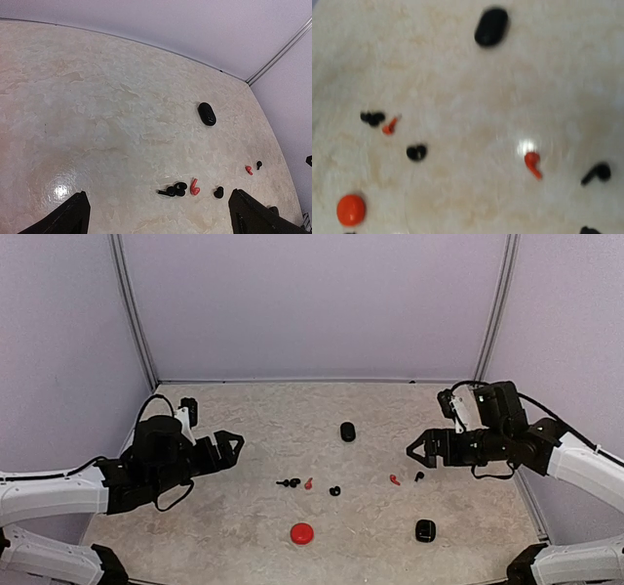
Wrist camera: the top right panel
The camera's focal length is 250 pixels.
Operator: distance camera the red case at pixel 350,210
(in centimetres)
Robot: Maybe 32.1 centimetres.
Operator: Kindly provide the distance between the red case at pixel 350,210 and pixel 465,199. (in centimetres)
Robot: Close to 17.1 centimetres.
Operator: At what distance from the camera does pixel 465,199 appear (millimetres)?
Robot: 278 millimetres from the camera.
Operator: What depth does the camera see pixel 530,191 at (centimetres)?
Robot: Around 25.2 centimetres.
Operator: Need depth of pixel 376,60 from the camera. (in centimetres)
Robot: Approximately 42.8 centimetres.
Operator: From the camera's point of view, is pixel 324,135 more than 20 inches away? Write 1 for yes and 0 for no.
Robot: 0
